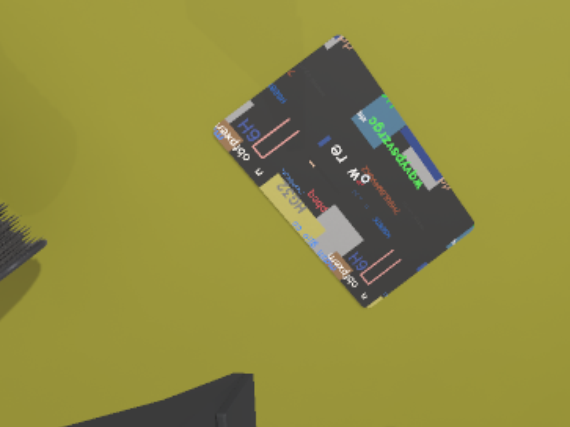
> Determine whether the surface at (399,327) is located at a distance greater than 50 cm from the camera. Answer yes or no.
No.
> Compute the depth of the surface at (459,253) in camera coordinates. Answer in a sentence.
In camera coordinates, the surface at (459,253) has a depth of 21.0 cm.
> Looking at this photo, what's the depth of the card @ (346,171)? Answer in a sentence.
The card @ (346,171) has a depth from the camera of 20.1 cm.
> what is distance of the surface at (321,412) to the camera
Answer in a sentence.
Measured from the camera, the surface at (321,412) is 22.7 cm away.
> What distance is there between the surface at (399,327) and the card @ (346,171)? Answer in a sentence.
From the surface at (399,327) to the card @ (346,171) it is 6.6 cm.
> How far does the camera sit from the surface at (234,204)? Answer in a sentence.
The camera sees the surface at (234,204) at a depth of 20.5 cm.
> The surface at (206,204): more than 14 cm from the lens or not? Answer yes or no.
Yes.
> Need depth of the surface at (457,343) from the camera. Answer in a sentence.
Judging by eye, the surface at (457,343) is 22.1 cm from the camera.
